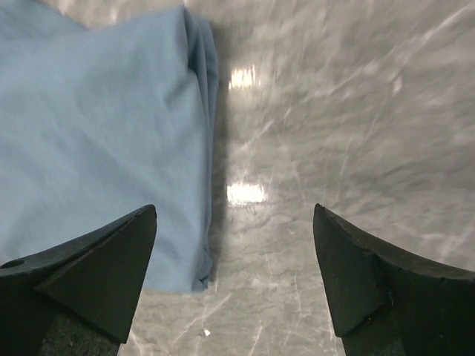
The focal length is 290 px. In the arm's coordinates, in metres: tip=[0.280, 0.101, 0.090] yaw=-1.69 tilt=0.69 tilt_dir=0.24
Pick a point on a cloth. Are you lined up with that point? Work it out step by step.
Cloth: pixel (107, 107)
Where the gripper would land, going straight down: (266, 176)
Gap right in the picture ≈ -0.104 m
Gap up in the picture ≈ 0.051 m
Picture right, in the arm's axes = (cos(yaw), sin(yaw)) = (cos(-1.69), sin(-1.69)) = (-0.119, -0.993)
Picture up, in the arm's axes = (-sin(yaw), cos(yaw)) = (0.993, -0.119)
Move = gap right × picture right + gap up × picture up = -0.104 × (-0.119, -0.993) + 0.051 × (0.993, -0.119) = (0.063, 0.097) m
Goal = tip + move = (0.280, 0.101) + (0.063, 0.097) = (0.343, 0.198) m
Distance to move = √(0.063² + 0.097²) = 0.116 m
Lined up (within 0.02 m)? 0.116 ≥ 0.02, so no
